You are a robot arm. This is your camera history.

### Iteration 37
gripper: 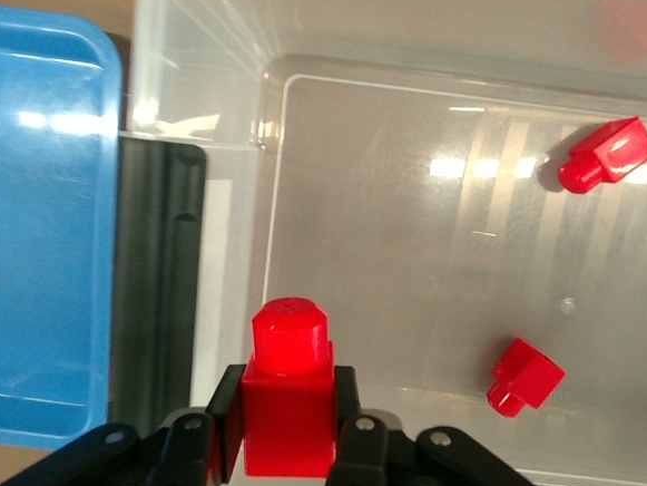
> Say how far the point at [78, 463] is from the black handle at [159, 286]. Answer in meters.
0.086 m
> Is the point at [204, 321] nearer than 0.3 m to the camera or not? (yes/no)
yes
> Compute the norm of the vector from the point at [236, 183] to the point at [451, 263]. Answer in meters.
0.179 m
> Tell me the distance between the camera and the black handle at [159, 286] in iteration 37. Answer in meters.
0.176 m

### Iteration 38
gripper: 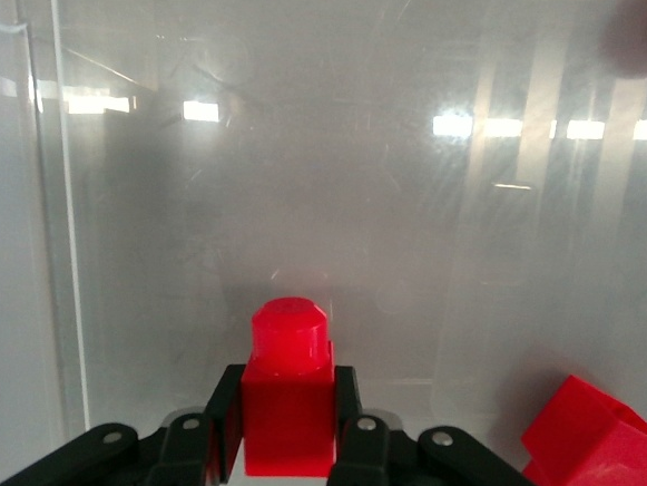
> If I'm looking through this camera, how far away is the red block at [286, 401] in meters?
0.142 m
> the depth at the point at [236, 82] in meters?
0.159 m
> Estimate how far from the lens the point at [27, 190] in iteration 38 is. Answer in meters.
0.171 m
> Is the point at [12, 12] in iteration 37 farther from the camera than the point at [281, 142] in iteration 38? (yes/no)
yes

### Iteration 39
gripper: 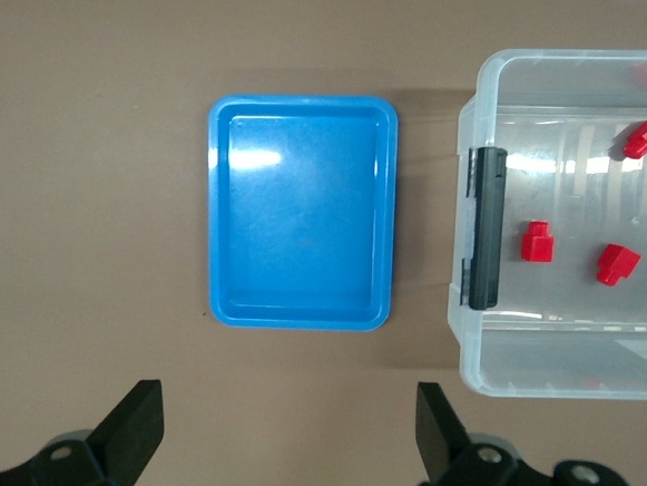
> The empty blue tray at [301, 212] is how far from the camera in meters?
0.643 m
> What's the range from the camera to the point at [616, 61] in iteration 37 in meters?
0.314 m

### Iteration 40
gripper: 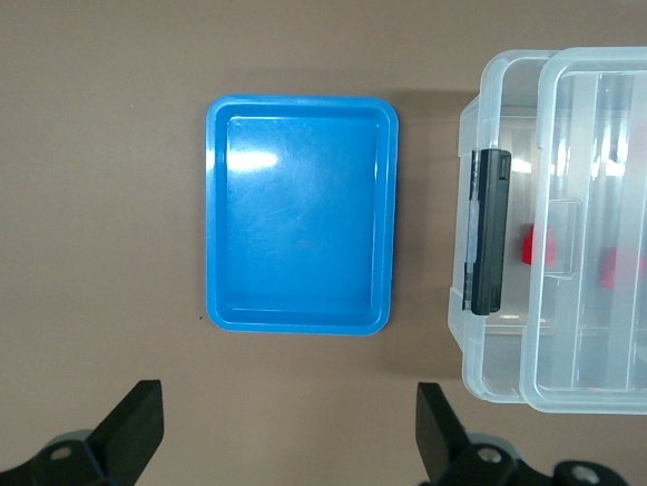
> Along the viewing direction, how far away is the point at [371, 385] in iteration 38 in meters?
0.184 m
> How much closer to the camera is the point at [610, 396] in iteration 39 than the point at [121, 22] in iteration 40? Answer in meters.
0.107 m

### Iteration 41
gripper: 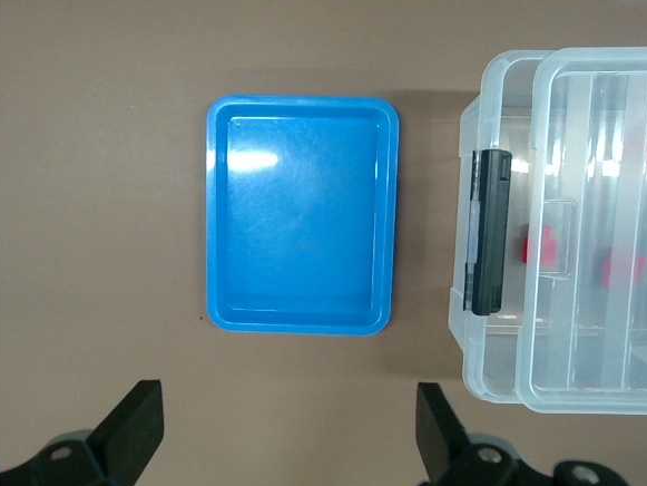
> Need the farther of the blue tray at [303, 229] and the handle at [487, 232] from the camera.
the blue tray
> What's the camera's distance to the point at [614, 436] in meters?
0.676 m
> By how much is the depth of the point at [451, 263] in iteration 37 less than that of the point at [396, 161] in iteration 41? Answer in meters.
0.256 m
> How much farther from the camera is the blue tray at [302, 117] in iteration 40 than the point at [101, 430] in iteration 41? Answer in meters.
0.499 m
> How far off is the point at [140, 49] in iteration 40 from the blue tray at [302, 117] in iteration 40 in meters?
0.249 m
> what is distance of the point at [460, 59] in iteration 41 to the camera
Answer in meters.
0.608 m
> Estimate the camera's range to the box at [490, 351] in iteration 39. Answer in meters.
0.591 m
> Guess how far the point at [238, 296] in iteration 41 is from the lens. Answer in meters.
0.648 m
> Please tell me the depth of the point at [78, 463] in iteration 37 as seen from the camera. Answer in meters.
0.098 m
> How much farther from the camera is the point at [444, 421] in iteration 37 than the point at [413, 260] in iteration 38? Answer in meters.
0.196 m
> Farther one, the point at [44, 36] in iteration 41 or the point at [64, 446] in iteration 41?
the point at [44, 36] in iteration 41
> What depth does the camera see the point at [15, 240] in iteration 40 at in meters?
0.637 m
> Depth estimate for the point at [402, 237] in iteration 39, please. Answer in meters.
0.648 m
